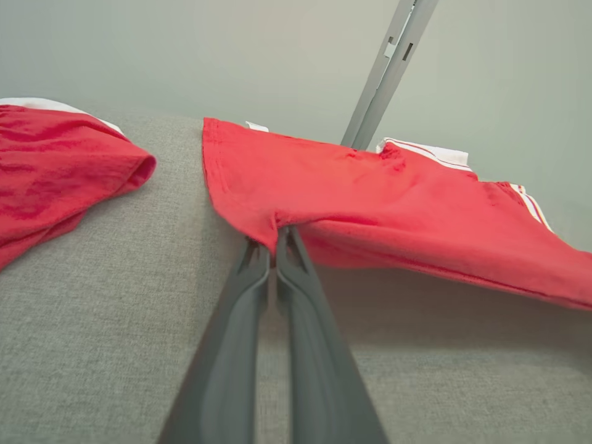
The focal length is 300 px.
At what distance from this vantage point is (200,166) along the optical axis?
286 millimetres

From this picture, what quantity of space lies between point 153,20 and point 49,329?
1.997 ft

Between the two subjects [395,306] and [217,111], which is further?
[217,111]

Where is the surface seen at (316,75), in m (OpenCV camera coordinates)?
(0.044, -0.319, 0.650)

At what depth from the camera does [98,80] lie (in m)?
0.574

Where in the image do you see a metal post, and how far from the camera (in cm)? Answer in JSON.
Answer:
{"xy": [392, 68], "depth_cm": 67.3}

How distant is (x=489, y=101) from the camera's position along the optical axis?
75.7 centimetres

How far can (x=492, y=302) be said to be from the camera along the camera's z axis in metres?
0.258

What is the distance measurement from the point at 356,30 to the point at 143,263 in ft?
2.073

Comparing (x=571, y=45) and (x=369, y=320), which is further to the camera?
(x=571, y=45)

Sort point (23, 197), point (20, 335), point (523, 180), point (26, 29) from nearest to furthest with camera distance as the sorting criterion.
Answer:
point (20, 335), point (23, 197), point (26, 29), point (523, 180)

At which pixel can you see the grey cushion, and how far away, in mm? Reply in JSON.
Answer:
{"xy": [49, 357], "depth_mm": 132}

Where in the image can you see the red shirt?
(393, 209)

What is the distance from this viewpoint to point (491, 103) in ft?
2.498

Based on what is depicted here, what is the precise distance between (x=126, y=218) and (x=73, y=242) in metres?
0.038

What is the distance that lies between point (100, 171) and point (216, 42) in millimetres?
507

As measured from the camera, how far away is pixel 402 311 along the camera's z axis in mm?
222

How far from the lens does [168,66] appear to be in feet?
1.917

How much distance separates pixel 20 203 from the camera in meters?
0.154

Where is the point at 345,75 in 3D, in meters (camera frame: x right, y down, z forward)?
(0.108, -0.320, 0.660)
